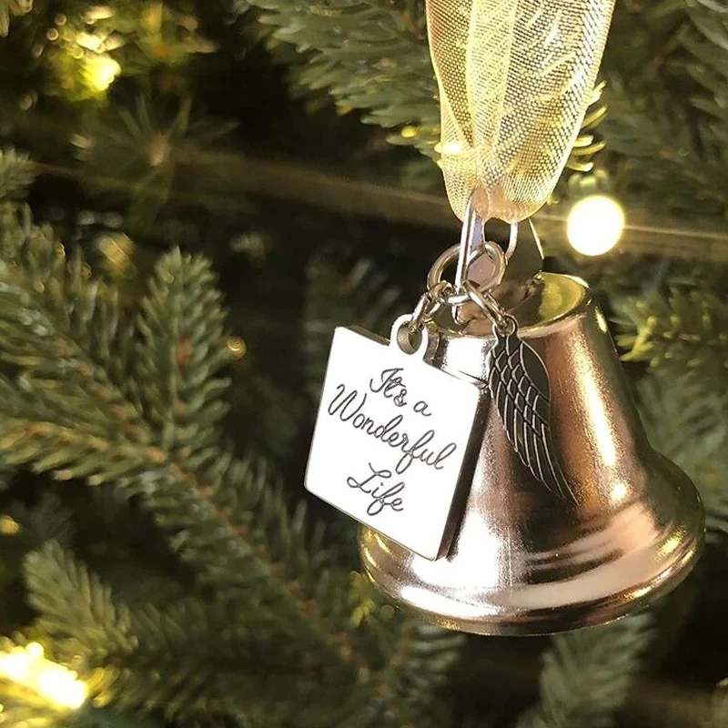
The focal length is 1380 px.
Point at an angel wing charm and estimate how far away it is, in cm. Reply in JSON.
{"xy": [525, 406], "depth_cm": 15.6}
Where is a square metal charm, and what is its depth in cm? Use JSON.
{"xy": [391, 439], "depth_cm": 16.2}
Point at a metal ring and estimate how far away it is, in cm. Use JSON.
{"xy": [455, 256], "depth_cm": 17.0}
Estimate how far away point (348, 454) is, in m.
0.166
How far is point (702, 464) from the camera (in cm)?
21.1
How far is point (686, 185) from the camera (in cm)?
20.2
